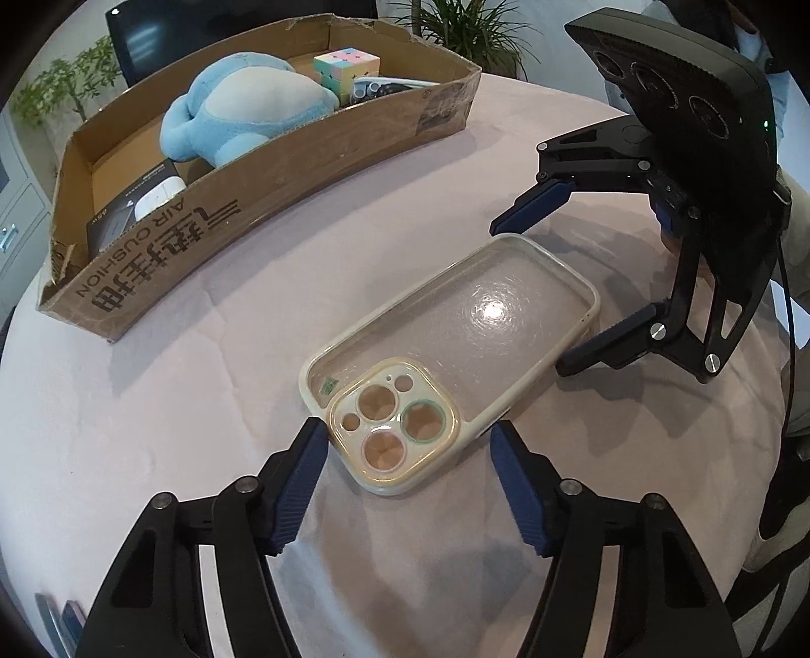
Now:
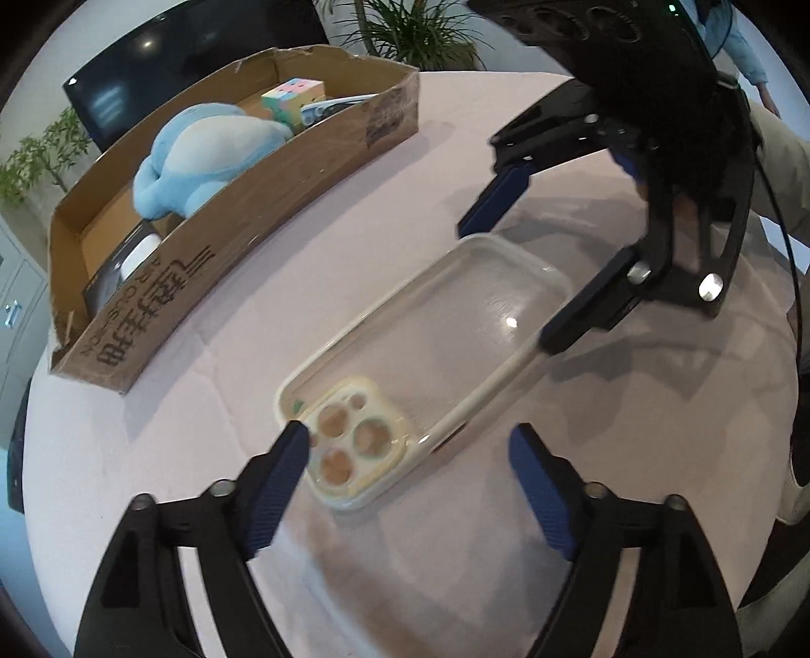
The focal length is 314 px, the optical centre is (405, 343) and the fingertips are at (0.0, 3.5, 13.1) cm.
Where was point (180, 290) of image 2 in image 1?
[195, 241]
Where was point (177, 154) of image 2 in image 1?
[218, 97]
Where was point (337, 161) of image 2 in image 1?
[385, 141]
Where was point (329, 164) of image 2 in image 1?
[377, 142]
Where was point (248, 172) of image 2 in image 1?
[296, 131]
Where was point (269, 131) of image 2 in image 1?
[320, 95]
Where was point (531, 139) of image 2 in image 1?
[581, 162]
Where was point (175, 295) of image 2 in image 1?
[189, 246]
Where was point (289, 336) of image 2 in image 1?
[316, 311]
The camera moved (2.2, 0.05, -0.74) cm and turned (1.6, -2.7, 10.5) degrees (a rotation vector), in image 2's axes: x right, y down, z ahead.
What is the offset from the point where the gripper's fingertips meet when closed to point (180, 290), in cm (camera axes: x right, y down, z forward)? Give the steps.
Same point in image 1: (195, 241)
Lens distortion: too large to triangulate
Estimated depth ≈ 19.1 cm
Right of the camera ≈ -17.1 cm
Down from the camera ≈ -4.0 cm
Offset = (right, down, depth) - fingertips = (-17.1, -4.0, 19.1) - (0.0, 3.5, 13.1) = (-17.1, -7.5, 6.0) cm
If I closed now, would that point be between the fingertips? no
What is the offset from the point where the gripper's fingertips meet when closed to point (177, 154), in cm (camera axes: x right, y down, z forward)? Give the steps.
Same point in image 1: (218, 97)
Lens distortion: too large to triangulate
Estimated depth ≈ 16.7 cm
Right of the camera ≈ -18.4 cm
Down from the camera ≈ -15.2 cm
Offset = (right, down, depth) - fingertips = (-18.4, -15.2, 16.7) - (0.0, 3.5, 13.1) = (-18.4, -18.7, 3.6) cm
If I closed now, would that point be between the fingertips? no
